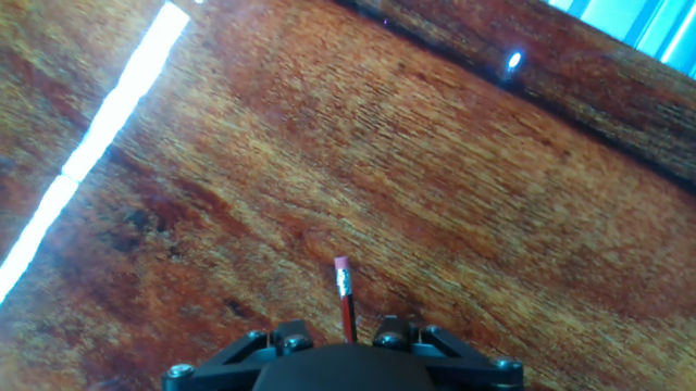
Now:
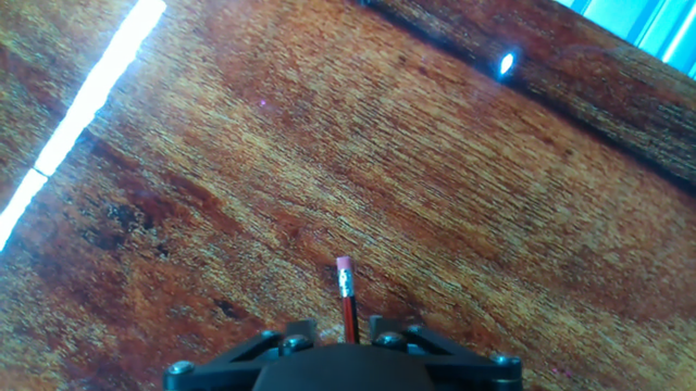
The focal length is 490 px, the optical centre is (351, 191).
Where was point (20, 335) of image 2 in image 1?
[41, 333]
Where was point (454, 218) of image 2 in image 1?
[453, 219]
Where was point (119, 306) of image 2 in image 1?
[133, 306]
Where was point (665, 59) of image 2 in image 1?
[663, 59]
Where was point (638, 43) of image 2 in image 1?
[637, 45]
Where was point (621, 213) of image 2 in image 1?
[620, 212]
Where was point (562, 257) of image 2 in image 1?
[561, 257]
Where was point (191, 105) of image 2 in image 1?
[202, 115]
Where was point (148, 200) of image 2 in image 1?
[162, 204]
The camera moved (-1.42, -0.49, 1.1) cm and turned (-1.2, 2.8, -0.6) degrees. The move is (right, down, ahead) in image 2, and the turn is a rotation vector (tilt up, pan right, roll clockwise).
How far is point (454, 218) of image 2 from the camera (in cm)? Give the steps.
Same point in image 1: (453, 219)
Lens distortion: small
With the camera's turn undone = (453, 219) rotated by (1.2, -2.8, 0.6) degrees = (428, 209)
Shift in x = 428 − 454 = -26 px
Pixels from centre = 428 − 351 = 77 px
Depth = (focal length × move right − pixels from centre × move ahead) ÷ shift = (490 × (-1.42) − 77 × 1.1) ÷ (-26) = (-695.8 − 84.7) ÷ (-26) = -780.5 ÷ (-26) = 30.0 cm
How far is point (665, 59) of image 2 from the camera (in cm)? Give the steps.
Same point in image 1: (663, 59)
Lens distortion: small
With the camera's turn undone = (663, 59) rotated by (1.2, -2.8, 0.6) degrees = (633, 55)
Shift in x = 633 − 665 = -32 px
Pixels from centre = 633 − 351 = 282 px
Depth = (focal length × move right − pixels from centre × move ahead) ÷ shift = (490 × (-1.42) − 282 × 1.1) ÷ (-32) = (-695.8 − 310.2) ÷ (-32) = -1006 ÷ (-32) = 31.4 cm
